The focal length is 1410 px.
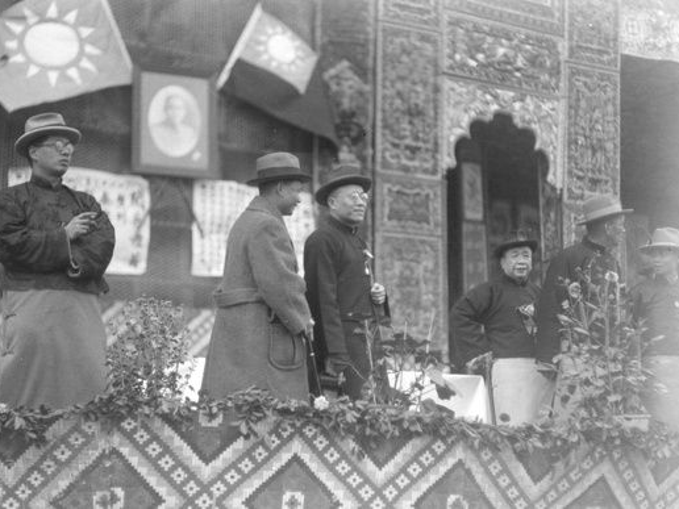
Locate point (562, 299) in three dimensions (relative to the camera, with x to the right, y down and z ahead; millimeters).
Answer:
(1166, 234, 7407)

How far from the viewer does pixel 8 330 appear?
20.2 feet

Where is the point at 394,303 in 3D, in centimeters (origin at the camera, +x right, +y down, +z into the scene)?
(38, 34, 977)

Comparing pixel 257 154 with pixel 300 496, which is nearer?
pixel 300 496

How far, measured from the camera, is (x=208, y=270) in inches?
361

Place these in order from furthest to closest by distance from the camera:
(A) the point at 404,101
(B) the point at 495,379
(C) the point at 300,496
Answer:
(A) the point at 404,101
(B) the point at 495,379
(C) the point at 300,496

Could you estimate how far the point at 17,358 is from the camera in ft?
19.8

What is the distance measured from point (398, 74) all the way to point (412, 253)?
1.26m

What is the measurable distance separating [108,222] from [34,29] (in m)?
2.54

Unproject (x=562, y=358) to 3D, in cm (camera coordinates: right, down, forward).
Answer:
(103, 48, 651)

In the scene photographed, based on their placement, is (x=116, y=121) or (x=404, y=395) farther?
(x=116, y=121)

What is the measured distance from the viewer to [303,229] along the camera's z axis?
31.1 ft

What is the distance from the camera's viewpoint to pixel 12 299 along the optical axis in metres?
6.19

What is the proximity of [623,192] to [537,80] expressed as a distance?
144 inches

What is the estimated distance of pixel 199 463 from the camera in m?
5.26

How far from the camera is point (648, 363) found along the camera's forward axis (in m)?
7.60

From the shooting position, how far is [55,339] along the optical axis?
609cm

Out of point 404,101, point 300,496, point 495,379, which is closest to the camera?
point 300,496

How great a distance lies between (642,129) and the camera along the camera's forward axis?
1348 cm

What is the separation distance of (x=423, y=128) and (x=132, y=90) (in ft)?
7.19

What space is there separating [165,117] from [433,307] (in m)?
2.38

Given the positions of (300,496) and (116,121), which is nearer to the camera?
(300,496)

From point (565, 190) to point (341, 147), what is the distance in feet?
6.61
